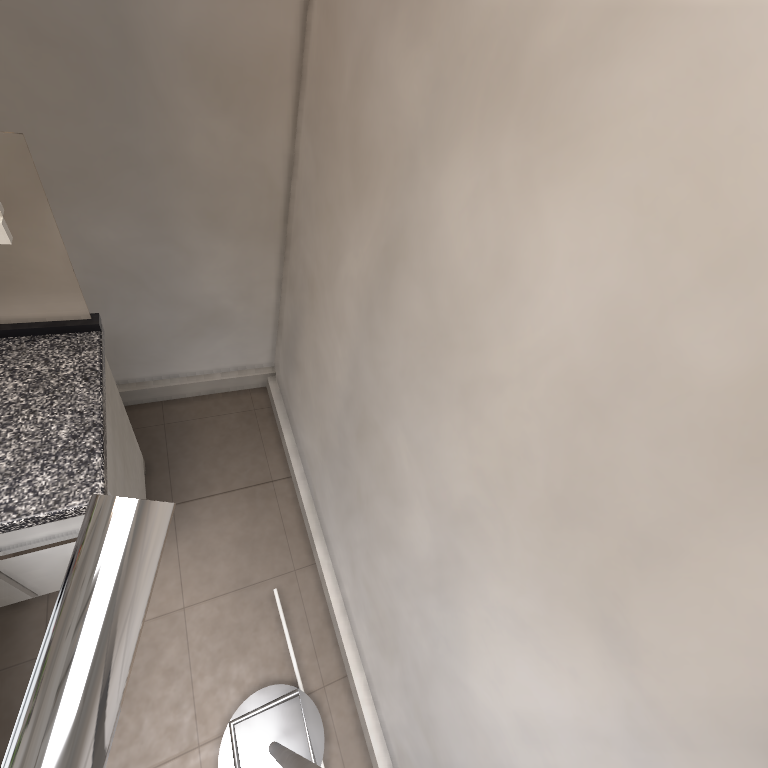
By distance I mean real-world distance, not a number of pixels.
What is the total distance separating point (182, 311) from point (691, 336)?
6.241 feet

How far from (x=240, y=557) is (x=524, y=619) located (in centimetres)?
146.0

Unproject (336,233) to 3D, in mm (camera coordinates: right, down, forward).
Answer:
(-143, -453, 1222)

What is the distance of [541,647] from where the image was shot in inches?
26.37

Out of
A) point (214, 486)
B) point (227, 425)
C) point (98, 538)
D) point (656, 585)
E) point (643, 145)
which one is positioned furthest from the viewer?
point (227, 425)

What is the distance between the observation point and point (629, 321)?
464mm

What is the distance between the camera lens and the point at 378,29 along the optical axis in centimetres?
85.5

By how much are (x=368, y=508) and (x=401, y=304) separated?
0.696 metres

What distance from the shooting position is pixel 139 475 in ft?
5.662

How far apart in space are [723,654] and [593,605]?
0.156 m

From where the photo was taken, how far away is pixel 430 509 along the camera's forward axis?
94.0 centimetres

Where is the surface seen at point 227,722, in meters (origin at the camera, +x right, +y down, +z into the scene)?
(-0.563, 1.217, 1.460)

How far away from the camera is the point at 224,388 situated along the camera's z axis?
228.6 centimetres

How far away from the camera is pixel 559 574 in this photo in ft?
2.009

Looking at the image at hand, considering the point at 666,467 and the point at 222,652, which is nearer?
the point at 666,467

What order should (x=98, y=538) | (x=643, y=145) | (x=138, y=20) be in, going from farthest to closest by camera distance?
1. (x=138, y=20)
2. (x=643, y=145)
3. (x=98, y=538)

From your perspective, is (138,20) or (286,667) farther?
(286,667)

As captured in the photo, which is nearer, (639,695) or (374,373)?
(639,695)

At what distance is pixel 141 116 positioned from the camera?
1.234m

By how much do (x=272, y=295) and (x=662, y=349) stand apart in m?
1.780

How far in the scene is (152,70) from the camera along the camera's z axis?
116.2 centimetres

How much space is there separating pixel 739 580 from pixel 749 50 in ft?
1.577

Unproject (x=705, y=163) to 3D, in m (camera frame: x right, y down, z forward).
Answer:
(0.301, -0.206, 0.379)
